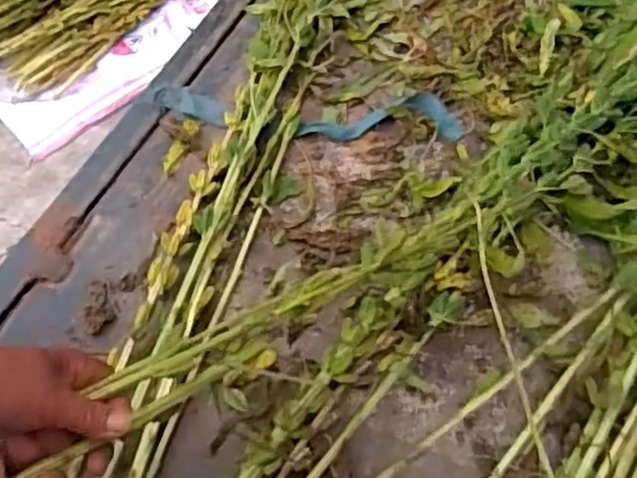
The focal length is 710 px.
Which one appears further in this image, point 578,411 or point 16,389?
point 578,411

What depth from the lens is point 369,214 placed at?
853mm

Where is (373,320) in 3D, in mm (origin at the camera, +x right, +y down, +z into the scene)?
(58, 83, 773)

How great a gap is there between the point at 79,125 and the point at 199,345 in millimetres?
1103

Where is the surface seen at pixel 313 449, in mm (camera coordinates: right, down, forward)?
(-5, 203, 734)

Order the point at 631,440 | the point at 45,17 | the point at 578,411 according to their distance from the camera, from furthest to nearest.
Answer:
1. the point at 45,17
2. the point at 578,411
3. the point at 631,440

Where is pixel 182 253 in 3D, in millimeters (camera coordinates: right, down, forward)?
(-154, 14, 810)

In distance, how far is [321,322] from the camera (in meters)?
0.80

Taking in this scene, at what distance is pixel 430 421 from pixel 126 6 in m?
1.21

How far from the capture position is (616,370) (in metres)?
0.73

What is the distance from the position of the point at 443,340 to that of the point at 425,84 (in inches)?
13.46

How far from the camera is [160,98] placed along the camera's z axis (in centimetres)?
89.7

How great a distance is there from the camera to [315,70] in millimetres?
922

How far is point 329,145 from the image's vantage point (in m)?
0.89

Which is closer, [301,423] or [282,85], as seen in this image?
[301,423]

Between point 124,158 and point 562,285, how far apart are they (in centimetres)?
54.1

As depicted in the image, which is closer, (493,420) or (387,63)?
(493,420)

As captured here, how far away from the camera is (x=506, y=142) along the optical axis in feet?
2.90

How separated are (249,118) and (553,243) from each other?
0.39m

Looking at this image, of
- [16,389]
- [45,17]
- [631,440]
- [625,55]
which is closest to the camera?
[16,389]

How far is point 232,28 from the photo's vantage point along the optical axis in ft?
3.18

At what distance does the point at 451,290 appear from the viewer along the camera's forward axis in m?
0.79

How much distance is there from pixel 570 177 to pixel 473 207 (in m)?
0.14
